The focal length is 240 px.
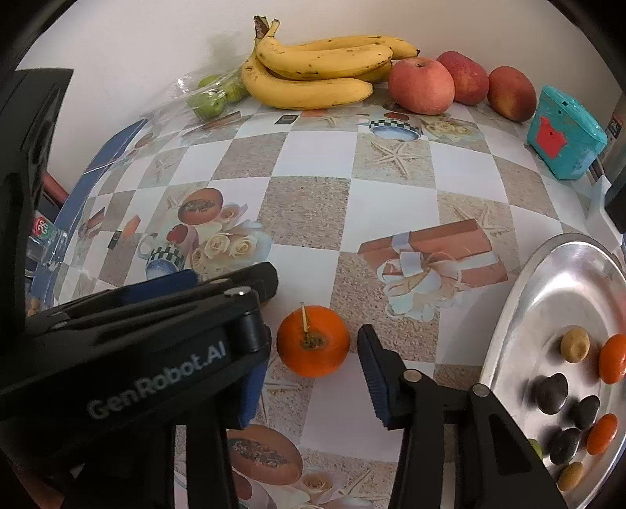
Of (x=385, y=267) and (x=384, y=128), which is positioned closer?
(x=385, y=267)

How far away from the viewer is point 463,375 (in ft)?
0.353

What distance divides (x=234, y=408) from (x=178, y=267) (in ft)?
0.475

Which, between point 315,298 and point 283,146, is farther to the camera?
point 283,146

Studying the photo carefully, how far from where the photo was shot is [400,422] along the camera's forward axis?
65mm

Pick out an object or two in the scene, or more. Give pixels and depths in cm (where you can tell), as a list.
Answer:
- silver plate (520, 313)
- orange tangerine (313, 342): 10.4 cm

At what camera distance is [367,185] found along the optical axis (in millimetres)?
168

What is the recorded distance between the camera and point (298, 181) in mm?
181

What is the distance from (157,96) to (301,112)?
0.401 metres

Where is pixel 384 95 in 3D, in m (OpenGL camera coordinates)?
(0.087, 0.207, -0.222)

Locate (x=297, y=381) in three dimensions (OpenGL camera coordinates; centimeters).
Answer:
(-0.8, -6.4, -12.6)

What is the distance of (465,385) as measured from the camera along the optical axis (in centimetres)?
10.5

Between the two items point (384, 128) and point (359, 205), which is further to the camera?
point (384, 128)

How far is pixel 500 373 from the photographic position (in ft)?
0.323

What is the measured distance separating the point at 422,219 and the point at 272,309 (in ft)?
0.380

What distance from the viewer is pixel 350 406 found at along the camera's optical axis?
115 mm

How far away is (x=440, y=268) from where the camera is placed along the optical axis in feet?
0.442
